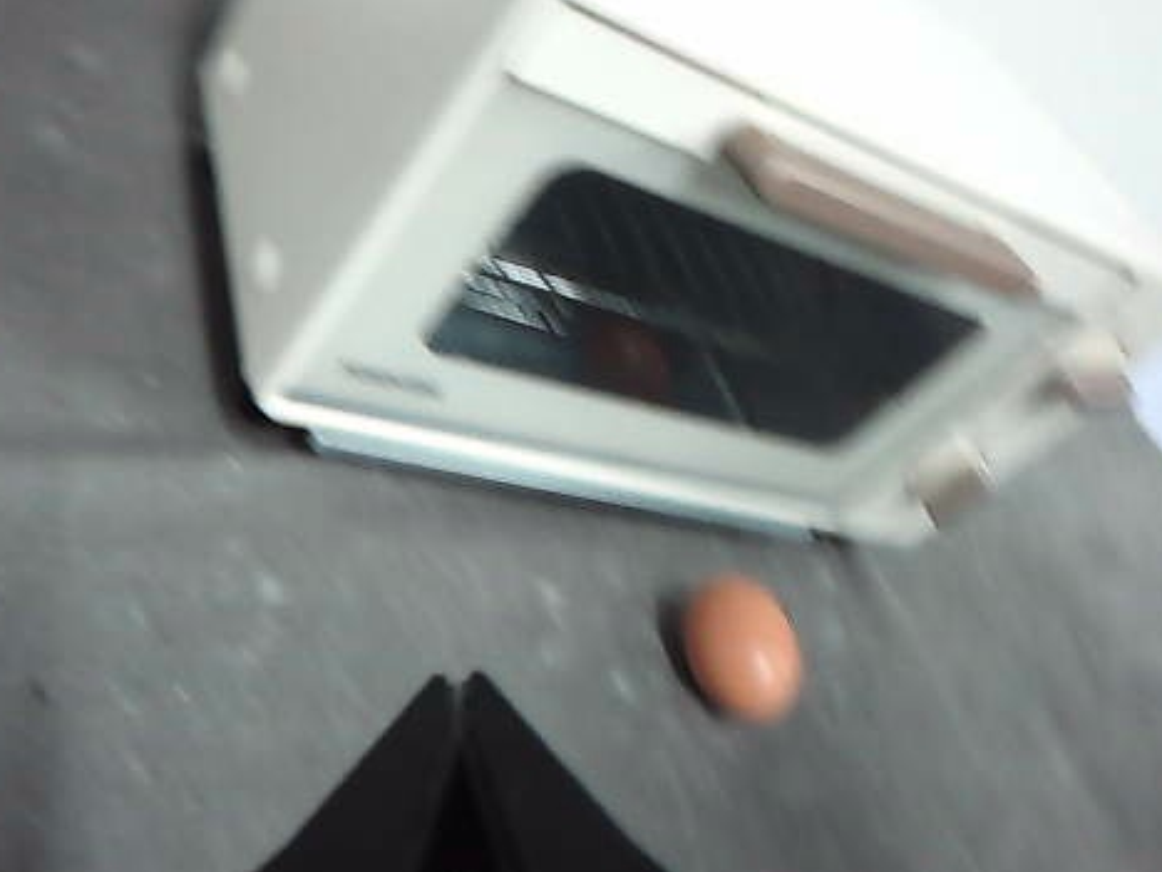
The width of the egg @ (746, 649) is 4 centimeters.
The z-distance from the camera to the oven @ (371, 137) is 34 centimeters.
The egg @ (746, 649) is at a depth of 44 centimeters.
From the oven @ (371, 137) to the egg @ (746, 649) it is 24 centimeters.
